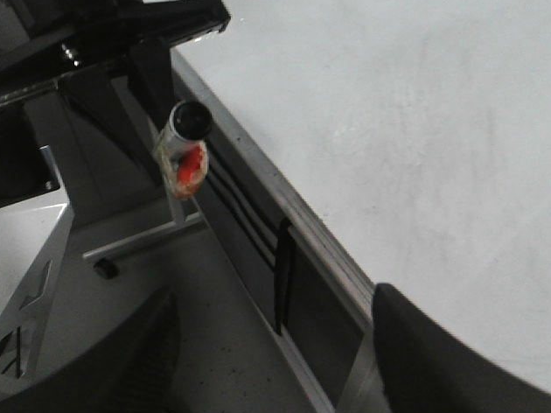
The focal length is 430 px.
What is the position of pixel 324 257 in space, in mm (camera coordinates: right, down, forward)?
(37, 39, 323)

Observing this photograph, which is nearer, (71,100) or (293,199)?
(71,100)

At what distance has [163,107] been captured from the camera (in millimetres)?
225

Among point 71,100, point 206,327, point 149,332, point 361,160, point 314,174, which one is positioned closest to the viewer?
point 149,332

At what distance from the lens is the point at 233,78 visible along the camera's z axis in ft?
1.416

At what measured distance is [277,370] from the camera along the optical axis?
108.8 centimetres

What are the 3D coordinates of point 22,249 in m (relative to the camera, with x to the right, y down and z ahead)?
(-0.269, 0.046, 0.461)

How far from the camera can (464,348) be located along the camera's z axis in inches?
3.07

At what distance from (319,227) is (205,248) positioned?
1041 mm

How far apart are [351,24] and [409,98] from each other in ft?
0.297

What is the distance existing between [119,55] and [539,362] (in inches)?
10.99

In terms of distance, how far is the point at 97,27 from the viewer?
0.691 feet

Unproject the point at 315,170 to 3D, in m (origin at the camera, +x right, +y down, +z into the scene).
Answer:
(0.033, -0.030, 0.348)

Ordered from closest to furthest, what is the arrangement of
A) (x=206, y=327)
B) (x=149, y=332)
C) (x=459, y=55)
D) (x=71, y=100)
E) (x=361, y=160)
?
(x=149, y=332) → (x=71, y=100) → (x=459, y=55) → (x=361, y=160) → (x=206, y=327)

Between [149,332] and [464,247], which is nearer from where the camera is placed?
[149,332]

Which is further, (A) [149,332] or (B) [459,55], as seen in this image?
(B) [459,55]

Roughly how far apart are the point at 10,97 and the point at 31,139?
274 millimetres

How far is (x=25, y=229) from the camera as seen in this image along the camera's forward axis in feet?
1.544

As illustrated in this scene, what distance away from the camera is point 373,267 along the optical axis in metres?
0.303

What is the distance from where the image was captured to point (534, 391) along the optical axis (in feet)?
0.208

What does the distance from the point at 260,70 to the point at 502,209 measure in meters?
0.251

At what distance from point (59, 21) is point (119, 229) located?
49.22 inches

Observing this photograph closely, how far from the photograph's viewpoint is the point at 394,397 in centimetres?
10.0
